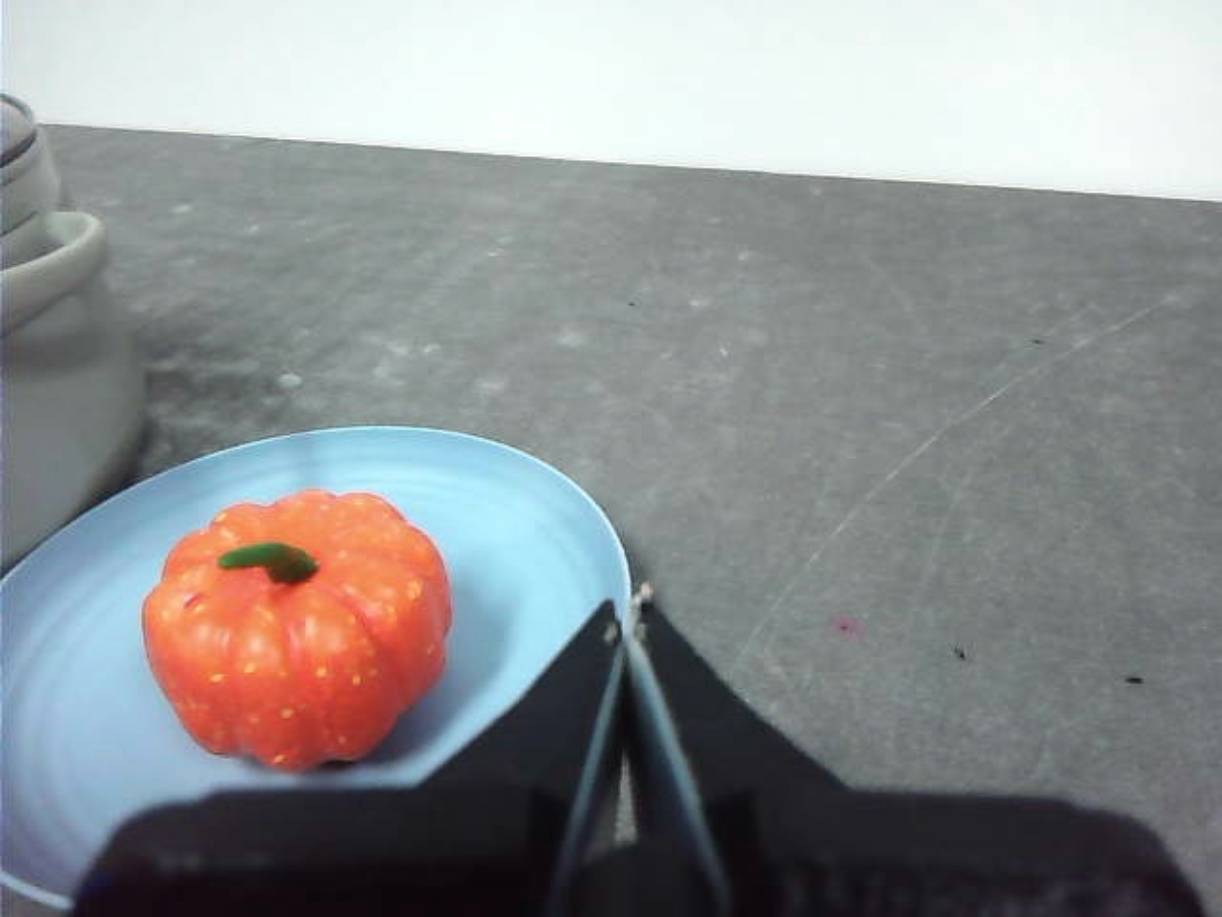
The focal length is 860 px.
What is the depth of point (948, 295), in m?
0.517
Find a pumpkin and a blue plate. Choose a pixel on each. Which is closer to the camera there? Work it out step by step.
Pumpkin: pixel (298, 612), depth ~ 22.1 cm
Blue plate: pixel (100, 749), depth ~ 24.8 cm
Compare the depths: 22.1 < 24.8
Answer: pumpkin
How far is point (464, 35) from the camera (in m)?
0.736
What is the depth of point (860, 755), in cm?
25.2
